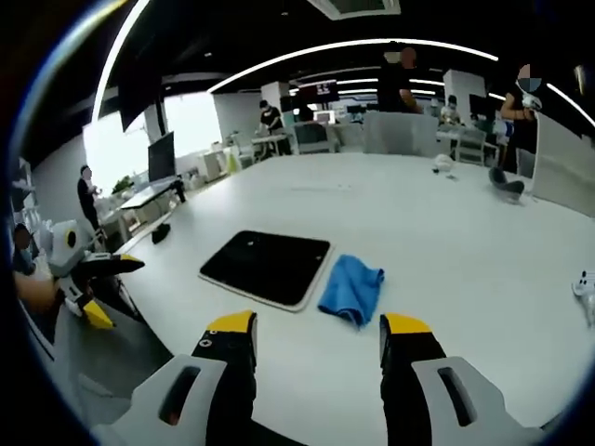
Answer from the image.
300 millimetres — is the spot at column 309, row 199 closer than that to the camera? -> No.
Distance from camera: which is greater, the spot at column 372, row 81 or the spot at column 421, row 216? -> spot at column 372, row 81
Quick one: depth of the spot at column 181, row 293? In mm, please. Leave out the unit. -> 296
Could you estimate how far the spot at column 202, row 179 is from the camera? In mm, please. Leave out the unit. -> 4330
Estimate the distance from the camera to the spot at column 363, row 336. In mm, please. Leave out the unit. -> 204
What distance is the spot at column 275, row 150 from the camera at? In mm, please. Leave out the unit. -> 3814
